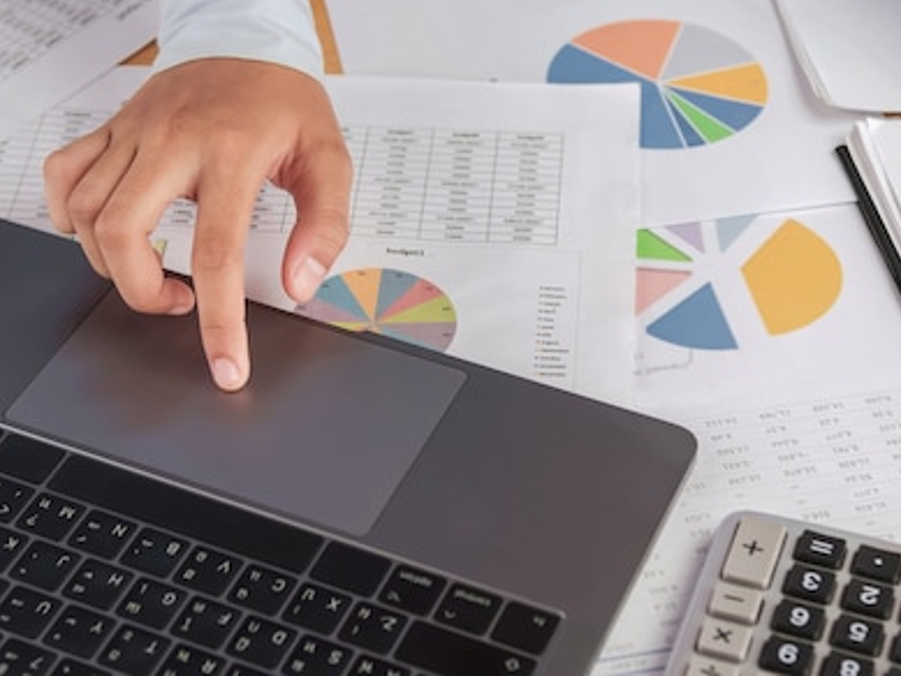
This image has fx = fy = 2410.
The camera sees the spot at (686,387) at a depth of 803 mm.
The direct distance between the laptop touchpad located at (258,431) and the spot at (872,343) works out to 209 mm.
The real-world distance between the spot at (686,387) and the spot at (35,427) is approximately 211 mm.
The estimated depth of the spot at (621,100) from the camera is 912 mm.
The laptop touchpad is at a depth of 765 mm.
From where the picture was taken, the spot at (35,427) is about 764 mm away.
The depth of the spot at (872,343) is 819 mm.
